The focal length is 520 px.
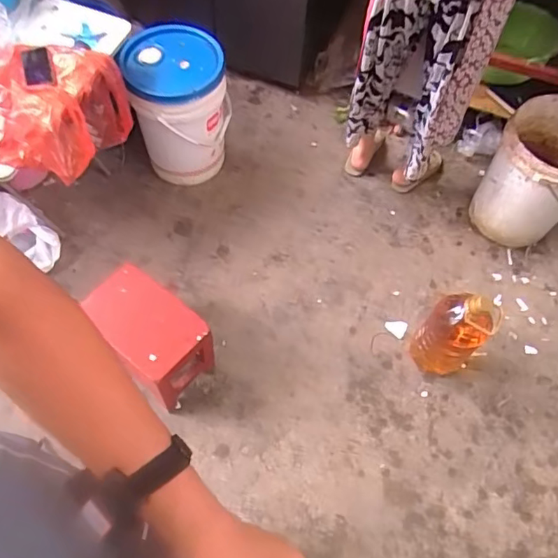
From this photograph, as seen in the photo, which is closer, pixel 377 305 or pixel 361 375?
pixel 361 375

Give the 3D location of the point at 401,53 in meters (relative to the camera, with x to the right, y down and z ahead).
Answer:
(0.348, -0.636, 1.601)

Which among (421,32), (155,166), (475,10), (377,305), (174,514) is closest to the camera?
(174,514)

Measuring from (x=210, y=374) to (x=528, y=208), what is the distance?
1.135 meters

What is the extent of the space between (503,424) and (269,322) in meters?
0.755

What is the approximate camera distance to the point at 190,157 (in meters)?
1.770

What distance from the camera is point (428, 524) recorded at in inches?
52.35

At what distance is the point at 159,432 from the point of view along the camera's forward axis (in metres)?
0.383

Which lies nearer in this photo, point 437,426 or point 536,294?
point 437,426

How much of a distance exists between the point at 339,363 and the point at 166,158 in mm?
906

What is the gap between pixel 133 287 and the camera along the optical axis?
4.456 ft

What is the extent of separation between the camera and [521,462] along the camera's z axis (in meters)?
1.437

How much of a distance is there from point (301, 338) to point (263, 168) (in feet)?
2.304

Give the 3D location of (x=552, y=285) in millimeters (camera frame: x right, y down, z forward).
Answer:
(934, 30, 1819)

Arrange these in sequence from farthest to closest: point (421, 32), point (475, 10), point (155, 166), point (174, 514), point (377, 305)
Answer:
point (155, 166)
point (377, 305)
point (421, 32)
point (475, 10)
point (174, 514)

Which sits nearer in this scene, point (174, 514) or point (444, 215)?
point (174, 514)

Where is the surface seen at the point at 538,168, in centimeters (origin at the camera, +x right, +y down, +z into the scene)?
(75.0, -31.0, 158.5)

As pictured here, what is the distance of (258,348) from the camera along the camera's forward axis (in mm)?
1573

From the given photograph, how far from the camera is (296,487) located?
1349 mm

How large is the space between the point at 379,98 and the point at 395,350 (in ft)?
2.580

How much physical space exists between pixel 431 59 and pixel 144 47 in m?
0.866

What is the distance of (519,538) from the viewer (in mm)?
1325

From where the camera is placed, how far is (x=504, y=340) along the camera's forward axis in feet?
5.474
